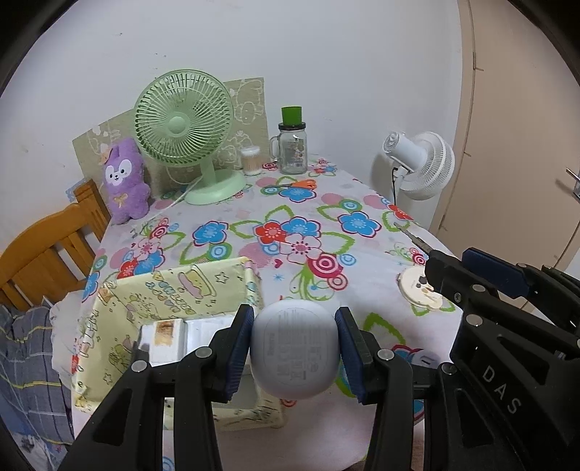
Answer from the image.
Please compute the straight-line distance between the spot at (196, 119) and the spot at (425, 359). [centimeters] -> approx. 52.0 cm
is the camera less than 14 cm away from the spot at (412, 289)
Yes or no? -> no
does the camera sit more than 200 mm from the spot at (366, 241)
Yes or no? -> yes
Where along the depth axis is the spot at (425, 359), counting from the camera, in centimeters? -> approx. 20.7 cm
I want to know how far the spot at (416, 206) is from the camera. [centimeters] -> approx. 114.9 cm
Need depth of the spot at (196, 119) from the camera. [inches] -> approx. 13.1 in
